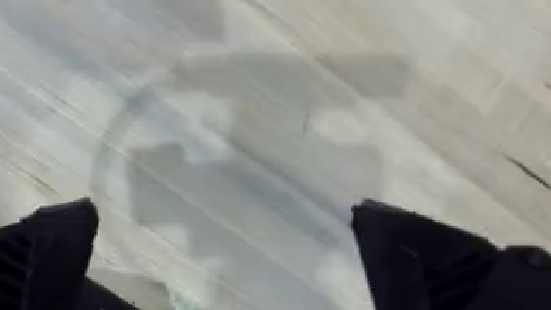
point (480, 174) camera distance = 18.4 inches
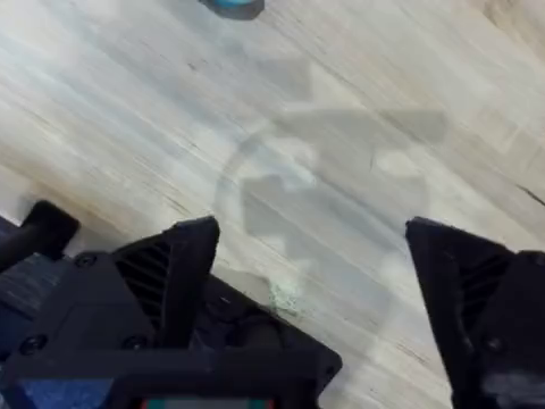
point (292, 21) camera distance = 15.6 inches
